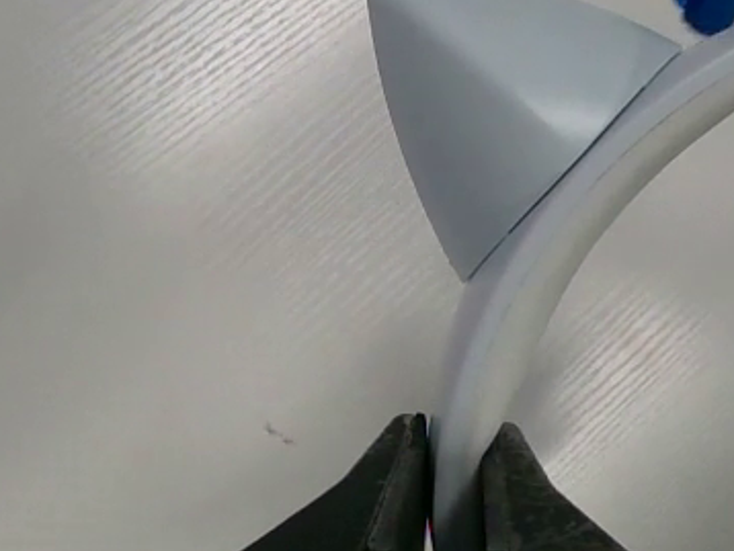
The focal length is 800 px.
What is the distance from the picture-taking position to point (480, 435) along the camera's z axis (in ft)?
0.40

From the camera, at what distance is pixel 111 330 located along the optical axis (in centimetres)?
30.1

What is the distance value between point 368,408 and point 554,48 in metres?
0.21

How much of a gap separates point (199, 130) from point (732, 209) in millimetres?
227

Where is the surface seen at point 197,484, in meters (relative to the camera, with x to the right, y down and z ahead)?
(-0.062, 0.078, 0.302)

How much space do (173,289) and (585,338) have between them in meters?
0.17

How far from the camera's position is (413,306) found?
319 millimetres

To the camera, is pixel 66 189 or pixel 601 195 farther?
pixel 66 189

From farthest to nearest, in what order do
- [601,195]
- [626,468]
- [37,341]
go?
[626,468]
[37,341]
[601,195]

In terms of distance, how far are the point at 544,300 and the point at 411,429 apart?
1.40 inches

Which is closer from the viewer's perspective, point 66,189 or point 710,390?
point 66,189

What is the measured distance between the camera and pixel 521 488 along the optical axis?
10.3 centimetres

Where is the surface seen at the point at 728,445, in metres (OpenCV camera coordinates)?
(0.164, 0.077, 0.339)

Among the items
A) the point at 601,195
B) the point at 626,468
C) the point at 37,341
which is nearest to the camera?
the point at 601,195

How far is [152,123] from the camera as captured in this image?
0.31m

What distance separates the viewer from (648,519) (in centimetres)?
33.1

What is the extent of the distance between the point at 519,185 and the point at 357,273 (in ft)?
0.66

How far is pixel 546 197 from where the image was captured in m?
0.12

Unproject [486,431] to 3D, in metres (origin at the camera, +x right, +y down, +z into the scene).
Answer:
(0.018, 0.024, 0.121)

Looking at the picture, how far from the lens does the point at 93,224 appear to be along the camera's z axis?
0.991 feet

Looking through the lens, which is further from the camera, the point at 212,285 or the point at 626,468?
the point at 626,468

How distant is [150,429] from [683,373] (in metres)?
0.22

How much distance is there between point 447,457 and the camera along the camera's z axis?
0.12 m
